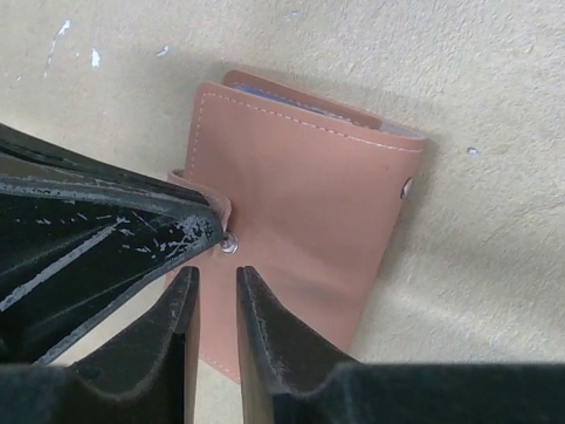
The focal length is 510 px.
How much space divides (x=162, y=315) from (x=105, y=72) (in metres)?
0.14

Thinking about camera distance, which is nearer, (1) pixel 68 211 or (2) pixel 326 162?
(1) pixel 68 211

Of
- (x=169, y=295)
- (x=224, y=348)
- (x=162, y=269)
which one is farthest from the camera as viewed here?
(x=224, y=348)

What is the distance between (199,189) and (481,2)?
0.10 meters

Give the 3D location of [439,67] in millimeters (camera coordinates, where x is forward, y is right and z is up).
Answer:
(155, 45, 42)

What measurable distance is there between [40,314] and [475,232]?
0.13 metres

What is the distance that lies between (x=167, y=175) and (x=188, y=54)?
0.05 meters

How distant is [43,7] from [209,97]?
106mm

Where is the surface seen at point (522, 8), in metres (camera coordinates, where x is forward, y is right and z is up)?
(0.143, 0.063, 0.053)

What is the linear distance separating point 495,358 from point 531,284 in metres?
0.03

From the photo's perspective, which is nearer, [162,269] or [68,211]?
[68,211]

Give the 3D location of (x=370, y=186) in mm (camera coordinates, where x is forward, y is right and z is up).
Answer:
(157, 26, 7)

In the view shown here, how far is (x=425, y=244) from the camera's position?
0.17 m

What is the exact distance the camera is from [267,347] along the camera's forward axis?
86 mm

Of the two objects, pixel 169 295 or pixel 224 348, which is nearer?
pixel 169 295

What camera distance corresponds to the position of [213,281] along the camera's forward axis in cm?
17.1

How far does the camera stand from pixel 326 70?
0.17 metres

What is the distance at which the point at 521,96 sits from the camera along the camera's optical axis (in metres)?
0.15

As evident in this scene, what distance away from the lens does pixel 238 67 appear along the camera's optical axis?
183mm

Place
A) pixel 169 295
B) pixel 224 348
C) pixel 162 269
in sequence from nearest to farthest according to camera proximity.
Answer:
1. pixel 169 295
2. pixel 162 269
3. pixel 224 348

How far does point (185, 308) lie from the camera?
0.10 m

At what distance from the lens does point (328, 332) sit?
17.5 centimetres

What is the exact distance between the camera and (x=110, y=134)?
0.22 m
